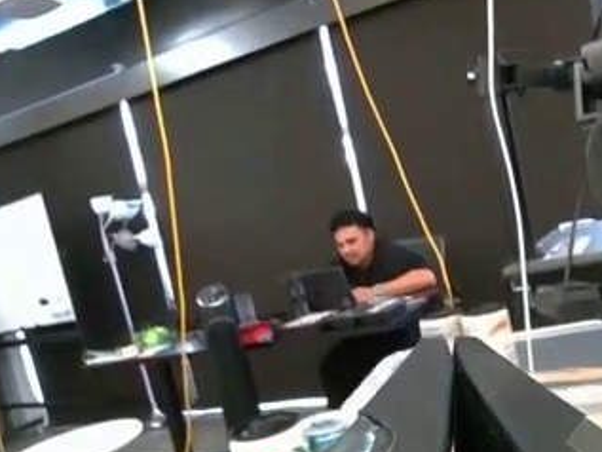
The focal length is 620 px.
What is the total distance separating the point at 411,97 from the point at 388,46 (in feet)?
0.99

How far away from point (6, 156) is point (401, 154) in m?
2.98

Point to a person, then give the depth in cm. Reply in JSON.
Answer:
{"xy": [375, 266], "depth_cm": 287.9}

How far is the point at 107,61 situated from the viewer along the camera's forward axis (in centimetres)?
417.9

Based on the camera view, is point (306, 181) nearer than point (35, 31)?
Yes

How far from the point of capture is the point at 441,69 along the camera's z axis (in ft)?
10.23

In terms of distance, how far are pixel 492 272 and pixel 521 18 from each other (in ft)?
4.20

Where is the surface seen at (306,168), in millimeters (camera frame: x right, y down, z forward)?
(47, -323, 3517)

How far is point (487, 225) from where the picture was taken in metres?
3.01

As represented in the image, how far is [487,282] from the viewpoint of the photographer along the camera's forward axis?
9.924ft

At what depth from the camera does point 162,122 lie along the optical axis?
399.0 cm

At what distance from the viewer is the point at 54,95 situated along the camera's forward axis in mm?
4422

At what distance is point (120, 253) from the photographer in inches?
166.86

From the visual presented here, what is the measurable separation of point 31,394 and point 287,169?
2.58 metres

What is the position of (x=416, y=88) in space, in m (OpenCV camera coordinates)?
(0.610, -0.713, 3.181)

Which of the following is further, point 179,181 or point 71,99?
point 71,99

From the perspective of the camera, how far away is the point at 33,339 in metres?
4.48
